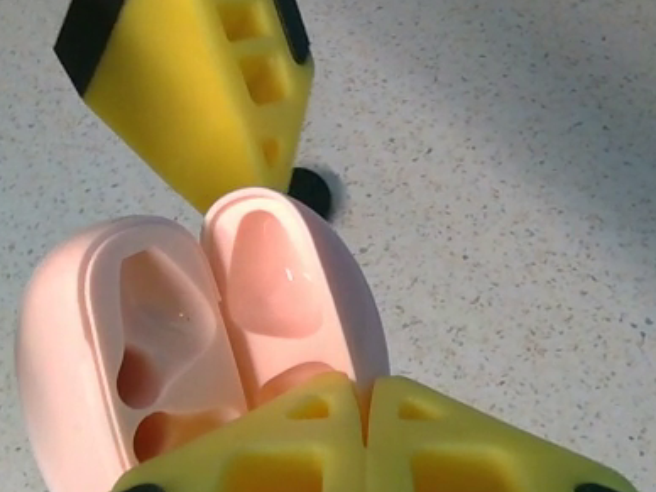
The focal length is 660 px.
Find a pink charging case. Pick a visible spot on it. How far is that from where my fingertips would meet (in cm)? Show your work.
Where the fingertips would meet: pixel (367, 411), depth ~ 9.3 cm
Pink charging case: pixel (158, 335), depth ~ 8.8 cm
Ahead = object depth - fingertip depth = 8.8 - 9.3 = -0.5 cm
Right of the fingertips ~ -2.8 cm
Down from the fingertips ~ -1.2 cm
Total distance = sqrt(ahead**2 + right**2 + down**2) = sqrt((-0.5)**2 + (-2.8)**2 + (-1.2)**2) = 3.1 cm
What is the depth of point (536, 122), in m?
0.46
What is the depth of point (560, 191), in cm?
42.6
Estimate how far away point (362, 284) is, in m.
0.10
